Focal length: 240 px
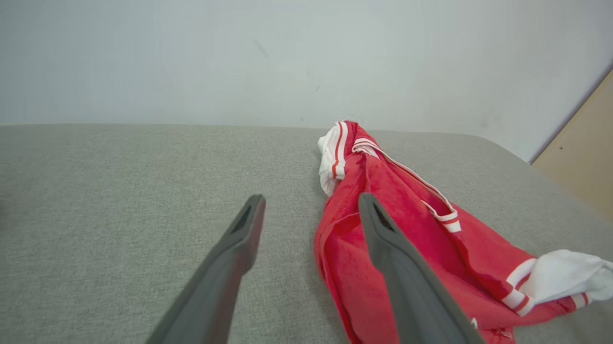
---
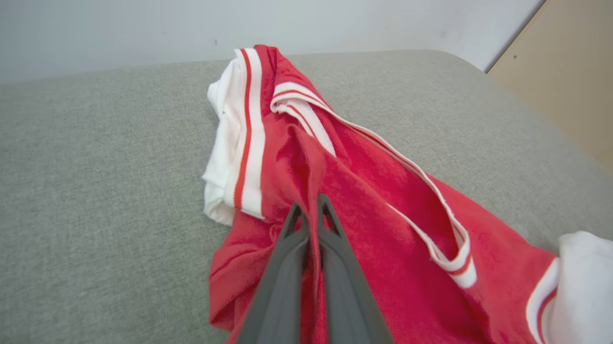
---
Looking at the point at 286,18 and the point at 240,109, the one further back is the point at 286,18.
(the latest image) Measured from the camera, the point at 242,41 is 0.483 m away.
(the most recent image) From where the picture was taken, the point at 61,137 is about 0.161 m away.
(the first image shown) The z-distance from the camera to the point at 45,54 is 0.429 m.
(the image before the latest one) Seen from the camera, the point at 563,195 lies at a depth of 0.384 m.
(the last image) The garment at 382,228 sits 0.119 m from the camera.
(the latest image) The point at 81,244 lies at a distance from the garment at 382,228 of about 0.155 m.
